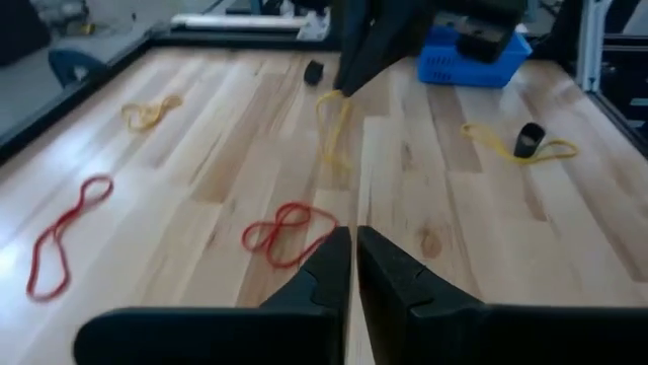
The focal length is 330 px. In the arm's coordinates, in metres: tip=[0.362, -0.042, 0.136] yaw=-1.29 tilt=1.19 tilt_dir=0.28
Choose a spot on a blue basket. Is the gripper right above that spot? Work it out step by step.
Blue basket: at (447, 67)
Going straight down, the gripper lands: below the picture
Gap right in the picture ~ 0.164 m
Gap up in the picture ~ 0.394 m
Picture right, in the arm's axes = (cos(yaw), sin(yaw)) = (cos(-1.29), sin(-1.29)) = (0.277, -0.961)
Picture up, in the arm's axes = (-sin(yaw), cos(yaw)) = (0.961, 0.277)
Move = gap right * picture right + gap up * picture up = 0.164 * (0.277, -0.961) + 0.394 * (0.961, 0.277) = (0.424, -0.048) m
Goal = tip + move = (0.362, -0.042) + (0.424, -0.048) = (0.786, -0.090) m
Distance to move = sqrt(0.424**2 + (-0.048)**2) = 0.427 m
Lined up (within 0.02 m)? 0.427 >= 0.02, so no
